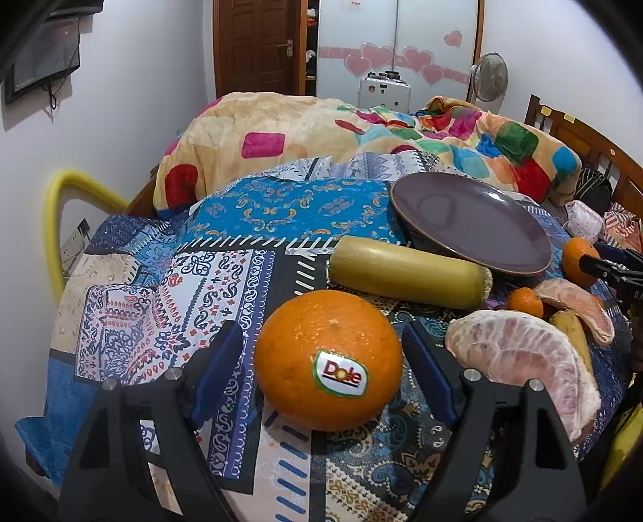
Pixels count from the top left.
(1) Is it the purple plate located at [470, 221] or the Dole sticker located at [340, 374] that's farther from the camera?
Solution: The purple plate.
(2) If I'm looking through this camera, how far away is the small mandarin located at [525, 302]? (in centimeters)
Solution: 13.1cm.
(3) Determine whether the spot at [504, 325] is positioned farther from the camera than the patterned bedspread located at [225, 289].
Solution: No.
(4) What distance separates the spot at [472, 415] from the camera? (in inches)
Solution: 1.9in.
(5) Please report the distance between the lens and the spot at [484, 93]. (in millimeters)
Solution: 1187mm.
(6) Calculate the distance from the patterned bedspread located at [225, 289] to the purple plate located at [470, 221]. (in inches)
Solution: 9.9in.
